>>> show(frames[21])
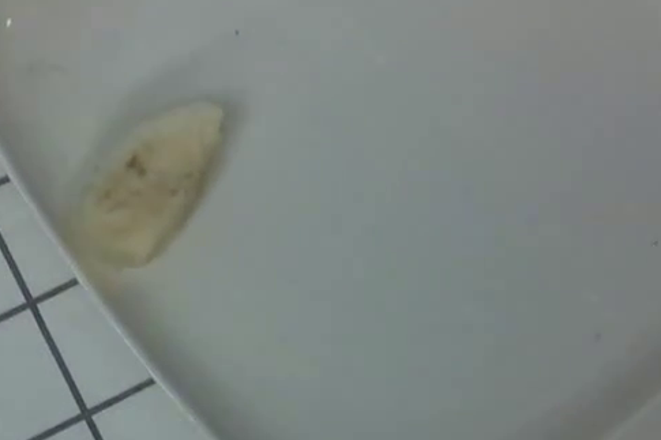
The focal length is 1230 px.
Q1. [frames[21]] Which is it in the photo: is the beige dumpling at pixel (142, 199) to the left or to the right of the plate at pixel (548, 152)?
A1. left

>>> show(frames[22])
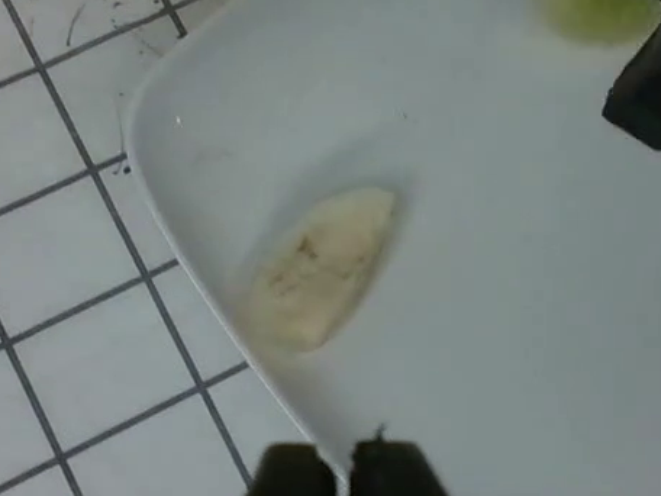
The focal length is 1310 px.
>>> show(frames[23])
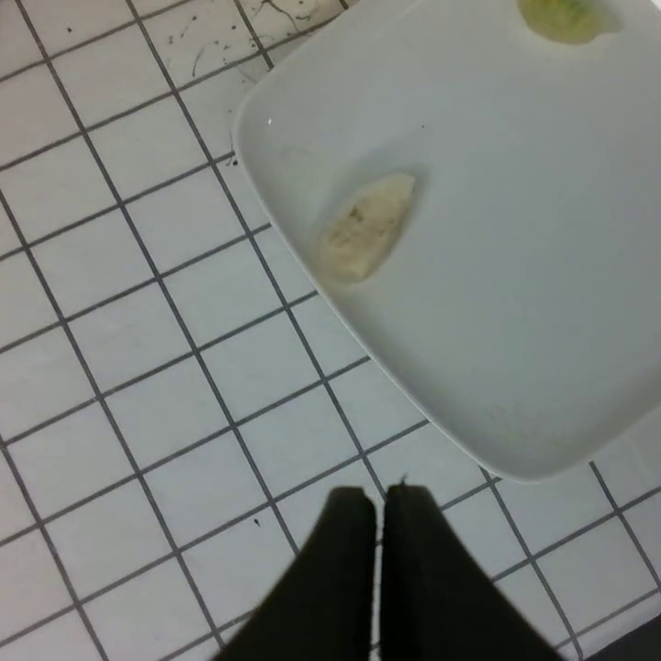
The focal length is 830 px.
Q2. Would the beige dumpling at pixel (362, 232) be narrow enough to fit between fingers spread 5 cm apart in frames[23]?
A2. yep

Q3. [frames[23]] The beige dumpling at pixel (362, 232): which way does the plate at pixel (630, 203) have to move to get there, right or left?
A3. left

